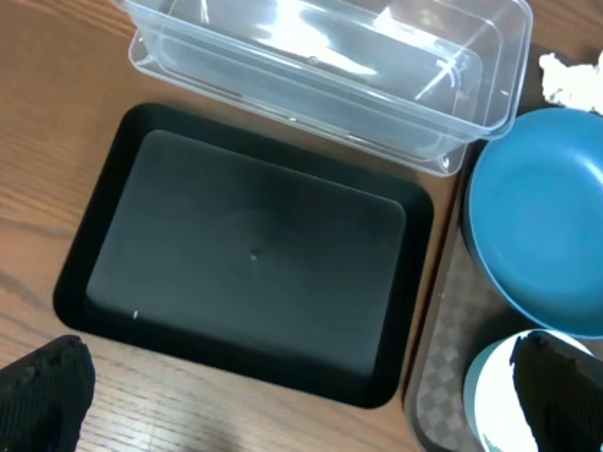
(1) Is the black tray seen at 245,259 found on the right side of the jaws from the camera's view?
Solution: No.
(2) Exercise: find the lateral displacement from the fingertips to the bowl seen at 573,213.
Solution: Right 26.3 centimeters.
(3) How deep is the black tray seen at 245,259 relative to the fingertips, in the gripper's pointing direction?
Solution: About 26.2 centimeters.
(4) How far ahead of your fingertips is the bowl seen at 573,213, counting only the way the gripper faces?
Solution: About 32.2 centimeters.
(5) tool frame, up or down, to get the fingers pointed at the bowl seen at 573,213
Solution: Down.
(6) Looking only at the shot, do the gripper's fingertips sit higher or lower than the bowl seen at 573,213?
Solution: Lower.
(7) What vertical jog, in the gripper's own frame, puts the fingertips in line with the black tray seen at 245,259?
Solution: Down 15.4 centimeters.
